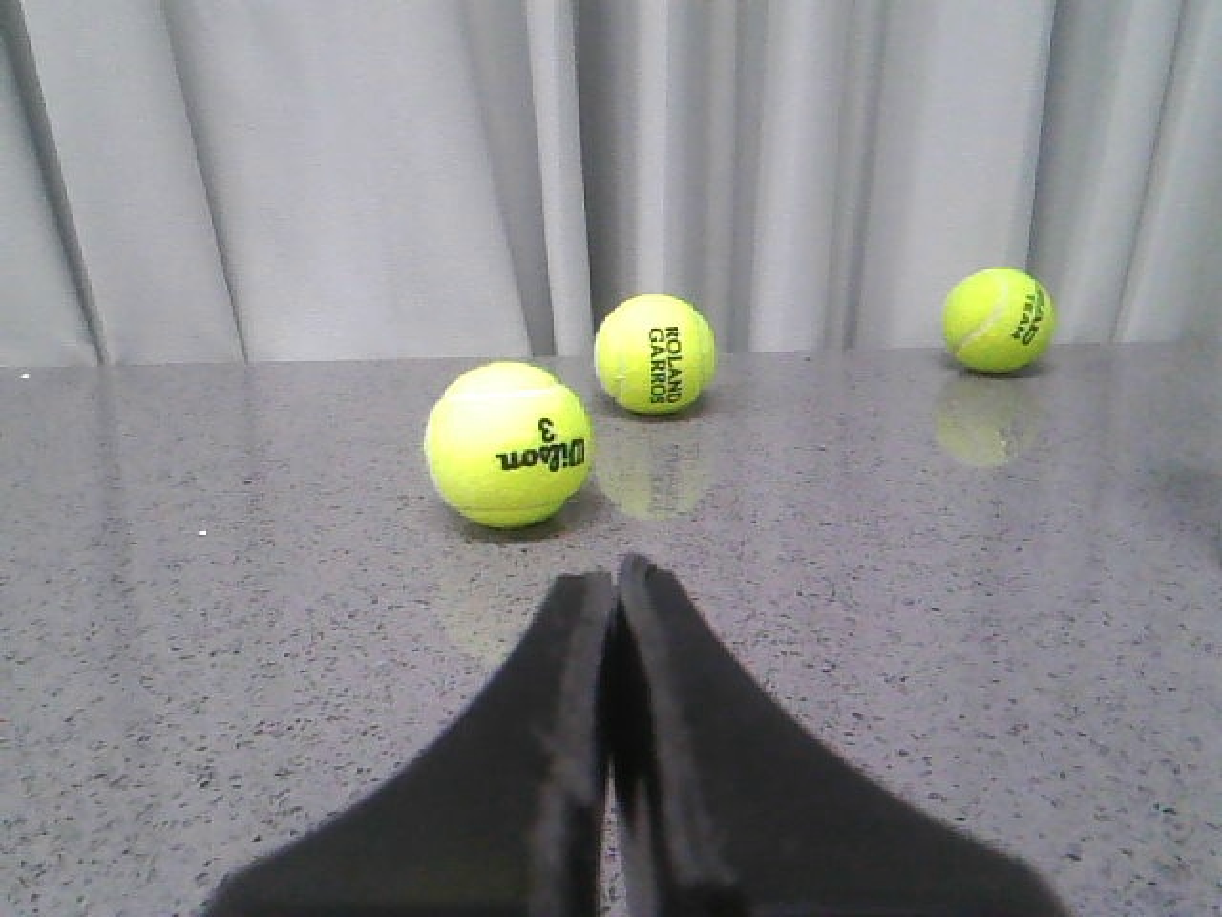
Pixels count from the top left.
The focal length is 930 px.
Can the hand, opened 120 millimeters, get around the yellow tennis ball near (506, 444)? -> yes
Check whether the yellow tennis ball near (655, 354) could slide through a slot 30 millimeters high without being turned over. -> no
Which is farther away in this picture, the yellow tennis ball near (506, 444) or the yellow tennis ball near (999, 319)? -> the yellow tennis ball near (999, 319)
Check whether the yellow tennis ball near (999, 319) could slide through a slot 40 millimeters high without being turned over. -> no
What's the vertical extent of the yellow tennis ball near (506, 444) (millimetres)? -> 65 millimeters
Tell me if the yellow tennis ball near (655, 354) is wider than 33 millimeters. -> yes
